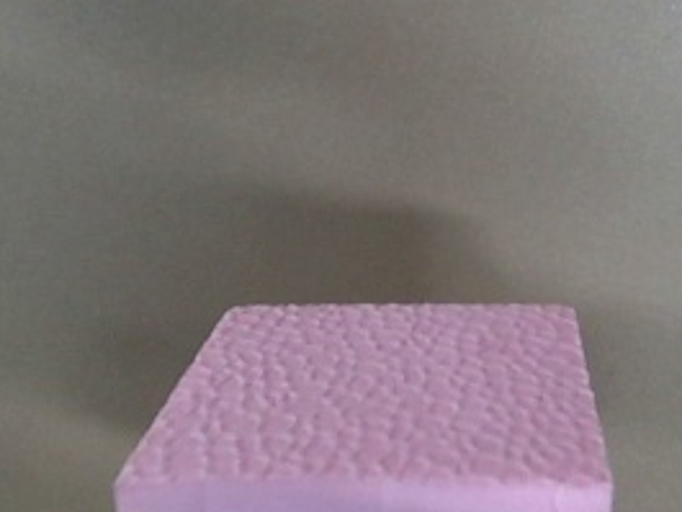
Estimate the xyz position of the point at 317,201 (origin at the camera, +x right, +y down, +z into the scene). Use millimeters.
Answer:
(-5, -13, 235)

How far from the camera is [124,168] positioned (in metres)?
0.243

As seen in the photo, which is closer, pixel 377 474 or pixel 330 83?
pixel 377 474

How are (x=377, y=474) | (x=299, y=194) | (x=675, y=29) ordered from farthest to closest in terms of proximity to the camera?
(x=299, y=194) → (x=675, y=29) → (x=377, y=474)

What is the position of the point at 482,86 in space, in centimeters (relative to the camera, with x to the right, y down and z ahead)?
(3.2, -3.8, 21.9)

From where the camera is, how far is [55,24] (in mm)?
236

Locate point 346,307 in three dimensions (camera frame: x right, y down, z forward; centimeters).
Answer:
(0.1, 0.8, 16.7)

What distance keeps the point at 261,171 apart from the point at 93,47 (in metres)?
0.048

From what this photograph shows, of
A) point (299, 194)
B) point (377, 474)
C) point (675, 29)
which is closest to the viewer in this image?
point (377, 474)

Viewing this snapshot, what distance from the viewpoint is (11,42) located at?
0.240 m

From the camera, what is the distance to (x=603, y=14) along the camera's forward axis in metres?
0.209

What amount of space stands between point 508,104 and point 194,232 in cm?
8.1

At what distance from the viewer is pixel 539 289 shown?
230 mm

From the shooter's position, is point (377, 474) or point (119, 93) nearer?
point (377, 474)

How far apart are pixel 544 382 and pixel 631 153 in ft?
0.313

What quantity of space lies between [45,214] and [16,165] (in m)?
0.013

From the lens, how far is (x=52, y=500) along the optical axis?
27.4 centimetres

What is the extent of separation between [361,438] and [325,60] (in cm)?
11.9

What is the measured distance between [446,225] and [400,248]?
1.2cm

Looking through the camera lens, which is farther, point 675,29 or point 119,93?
point 119,93

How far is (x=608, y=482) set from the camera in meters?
0.116

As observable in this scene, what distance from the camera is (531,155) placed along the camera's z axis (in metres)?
0.221

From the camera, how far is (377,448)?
125 mm
